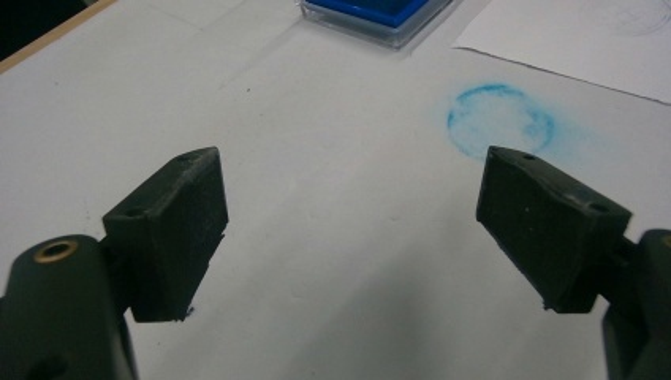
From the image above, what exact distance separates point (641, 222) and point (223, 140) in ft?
0.633

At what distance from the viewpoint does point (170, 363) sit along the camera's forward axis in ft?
0.434

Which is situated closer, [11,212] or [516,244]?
[516,244]

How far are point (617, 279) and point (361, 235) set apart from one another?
0.296 feet

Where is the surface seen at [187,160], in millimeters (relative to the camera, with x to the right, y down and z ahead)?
(-39, -8, 89)

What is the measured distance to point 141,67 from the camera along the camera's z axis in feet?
0.871

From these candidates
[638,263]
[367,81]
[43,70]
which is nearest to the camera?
[638,263]

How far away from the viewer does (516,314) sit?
4.54 inches

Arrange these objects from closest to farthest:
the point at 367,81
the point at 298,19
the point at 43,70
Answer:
the point at 367,81
the point at 298,19
the point at 43,70

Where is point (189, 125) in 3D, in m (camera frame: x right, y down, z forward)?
(-0.090, -0.040, 0.211)

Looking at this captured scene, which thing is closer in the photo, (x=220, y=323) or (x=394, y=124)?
(x=220, y=323)

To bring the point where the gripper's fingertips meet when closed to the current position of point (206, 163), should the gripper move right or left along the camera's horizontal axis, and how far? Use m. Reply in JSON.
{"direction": "left", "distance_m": 0.039}

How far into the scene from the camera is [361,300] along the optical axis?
0.425ft

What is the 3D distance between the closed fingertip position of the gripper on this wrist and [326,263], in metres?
0.049

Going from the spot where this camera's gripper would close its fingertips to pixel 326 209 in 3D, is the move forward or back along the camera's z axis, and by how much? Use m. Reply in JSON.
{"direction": "forward", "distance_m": 0.048}

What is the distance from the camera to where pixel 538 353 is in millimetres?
108

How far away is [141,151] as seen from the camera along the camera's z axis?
20.8 centimetres

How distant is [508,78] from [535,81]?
12 mm

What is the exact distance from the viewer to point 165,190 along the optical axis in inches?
2.92

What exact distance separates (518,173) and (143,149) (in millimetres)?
205

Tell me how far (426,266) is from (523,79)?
110mm

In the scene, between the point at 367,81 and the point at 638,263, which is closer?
the point at 638,263

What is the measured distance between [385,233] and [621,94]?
12.4 cm

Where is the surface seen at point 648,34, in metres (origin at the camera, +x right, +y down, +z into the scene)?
(0.153, -0.077, 0.167)

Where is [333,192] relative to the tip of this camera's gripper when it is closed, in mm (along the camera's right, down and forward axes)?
(-6, 6, 52)

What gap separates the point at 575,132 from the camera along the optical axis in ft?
0.484

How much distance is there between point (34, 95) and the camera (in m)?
0.280
